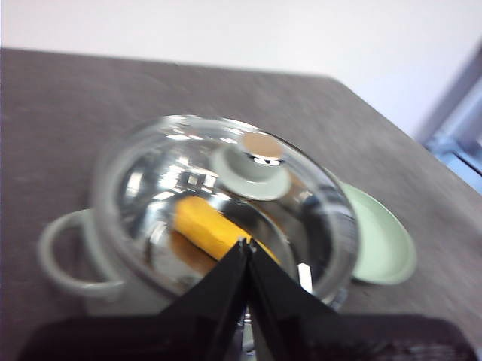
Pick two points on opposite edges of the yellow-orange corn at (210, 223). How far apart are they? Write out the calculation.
True size ≈ 4.2 cm
Edges: (195, 244), (219, 212)
Size in the image = sqrt((219 - 195)^2 + (244 - 212)^2) = 40 px
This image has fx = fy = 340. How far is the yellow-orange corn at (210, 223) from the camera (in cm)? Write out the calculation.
Distance = focal length * true size / size in the image = 340 * 4.2 / 40 = 35.7 cm
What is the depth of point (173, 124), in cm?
35.4
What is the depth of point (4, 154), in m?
0.441
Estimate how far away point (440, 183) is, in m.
0.782
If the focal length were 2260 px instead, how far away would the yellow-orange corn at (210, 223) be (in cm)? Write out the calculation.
Distance = focal length * true size / size in the image = 2260 * 4.2 / 40 = 237.3 cm
